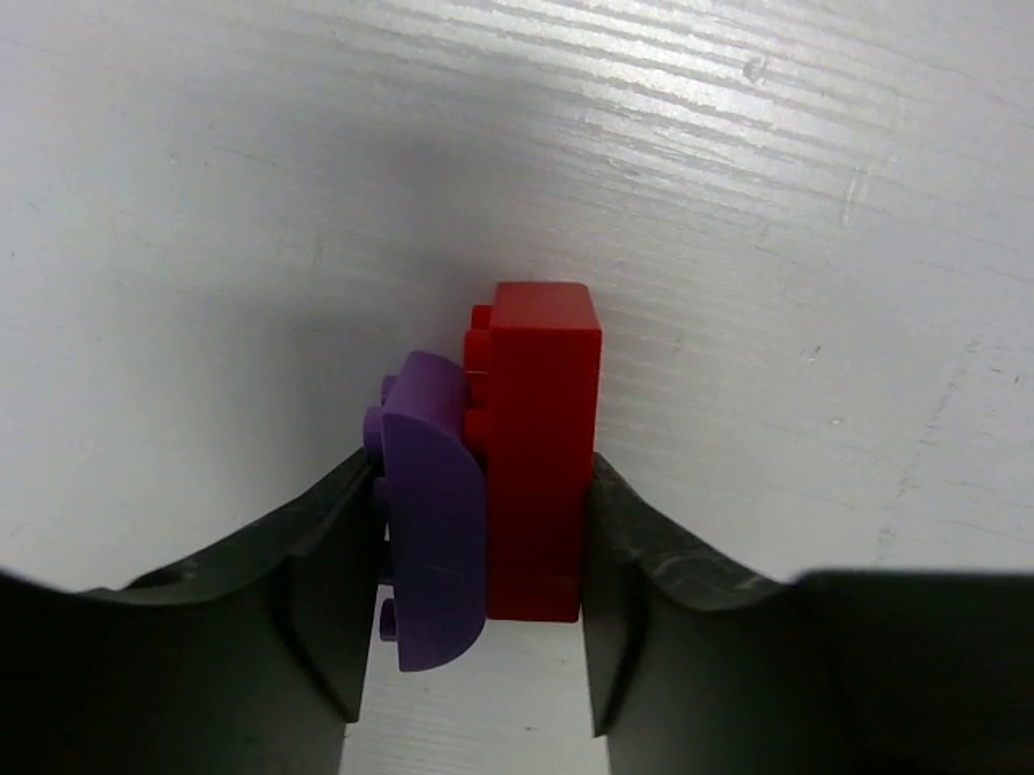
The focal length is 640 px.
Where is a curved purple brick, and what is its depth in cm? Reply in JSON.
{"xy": [433, 501], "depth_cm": 12.0}
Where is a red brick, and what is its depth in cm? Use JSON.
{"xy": [537, 436], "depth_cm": 11.5}
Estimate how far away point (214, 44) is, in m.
0.12
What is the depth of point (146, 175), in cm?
12.6
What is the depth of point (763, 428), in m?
0.15
